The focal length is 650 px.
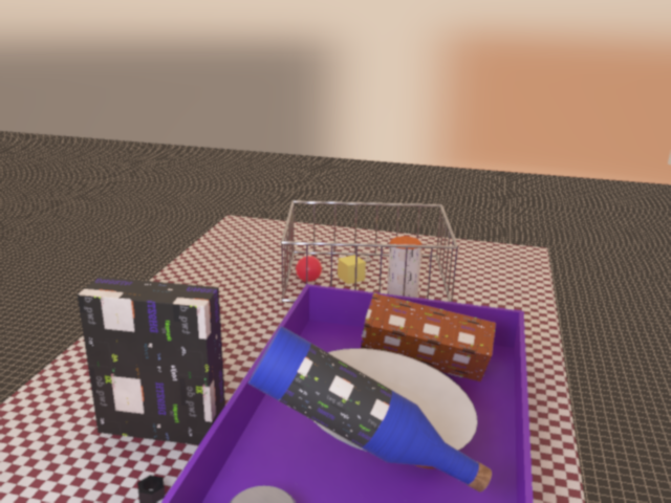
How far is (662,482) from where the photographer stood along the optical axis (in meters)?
1.968

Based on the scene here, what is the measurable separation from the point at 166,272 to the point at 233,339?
0.340 metres

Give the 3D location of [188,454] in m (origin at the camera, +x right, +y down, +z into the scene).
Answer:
(-0.204, 0.281, 0.906)

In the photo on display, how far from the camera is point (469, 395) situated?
1.041m

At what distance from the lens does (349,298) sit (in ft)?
4.011

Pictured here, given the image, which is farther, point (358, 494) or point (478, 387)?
point (478, 387)

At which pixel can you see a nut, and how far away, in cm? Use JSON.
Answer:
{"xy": [153, 485], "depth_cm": 84.1}

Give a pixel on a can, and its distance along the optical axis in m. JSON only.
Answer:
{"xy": [399, 267], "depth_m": 1.317}

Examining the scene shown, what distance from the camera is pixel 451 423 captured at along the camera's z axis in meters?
0.889

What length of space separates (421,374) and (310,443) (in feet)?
0.641

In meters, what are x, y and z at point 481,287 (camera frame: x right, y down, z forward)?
(0.316, 0.078, 1.415)

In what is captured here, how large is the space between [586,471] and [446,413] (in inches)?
52.54

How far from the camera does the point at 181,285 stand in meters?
0.889

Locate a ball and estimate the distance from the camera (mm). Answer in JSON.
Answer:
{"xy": [312, 268], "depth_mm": 1393}

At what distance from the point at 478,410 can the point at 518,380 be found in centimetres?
7.7

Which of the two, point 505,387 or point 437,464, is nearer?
point 437,464

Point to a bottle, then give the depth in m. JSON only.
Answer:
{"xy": [358, 408], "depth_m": 0.731}

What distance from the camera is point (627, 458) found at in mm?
2065

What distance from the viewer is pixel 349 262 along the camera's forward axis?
1417 millimetres

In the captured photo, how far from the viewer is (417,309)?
1.076 metres
